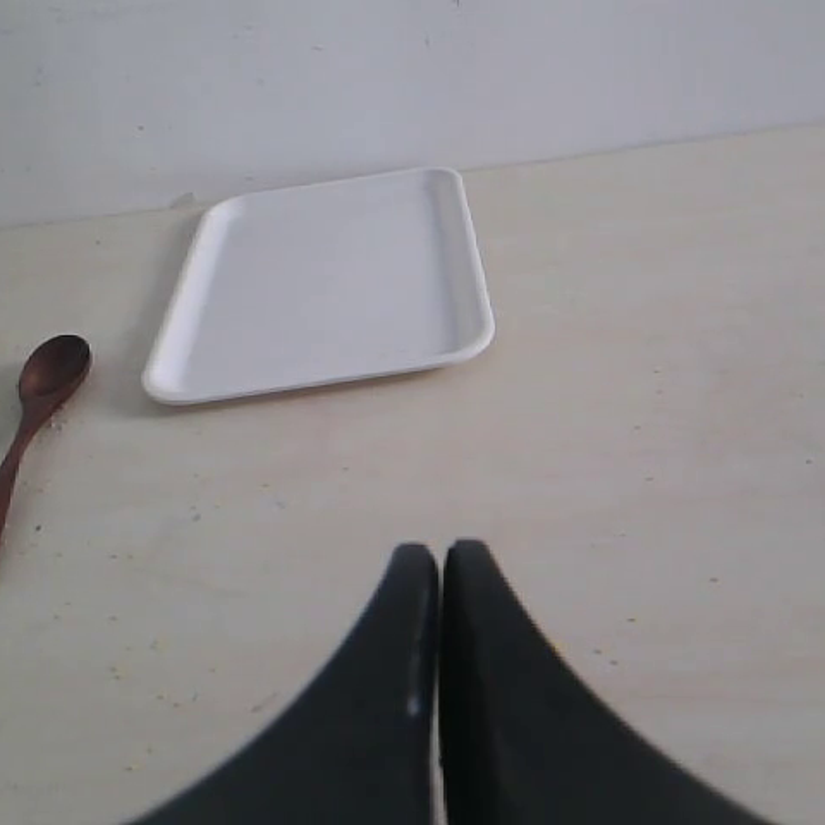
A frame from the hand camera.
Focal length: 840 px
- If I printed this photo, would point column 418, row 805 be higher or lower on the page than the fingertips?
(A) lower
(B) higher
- A
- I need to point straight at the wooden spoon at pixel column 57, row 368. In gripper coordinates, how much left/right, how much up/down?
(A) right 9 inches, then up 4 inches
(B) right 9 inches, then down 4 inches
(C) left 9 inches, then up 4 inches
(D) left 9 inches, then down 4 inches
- D
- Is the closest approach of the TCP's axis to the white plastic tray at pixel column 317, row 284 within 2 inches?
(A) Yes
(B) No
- B
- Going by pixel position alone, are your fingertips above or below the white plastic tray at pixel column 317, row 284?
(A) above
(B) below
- B
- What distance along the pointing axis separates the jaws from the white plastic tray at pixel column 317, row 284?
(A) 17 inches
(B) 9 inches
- A
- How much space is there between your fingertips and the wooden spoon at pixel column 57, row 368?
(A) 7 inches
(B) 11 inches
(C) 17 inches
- C
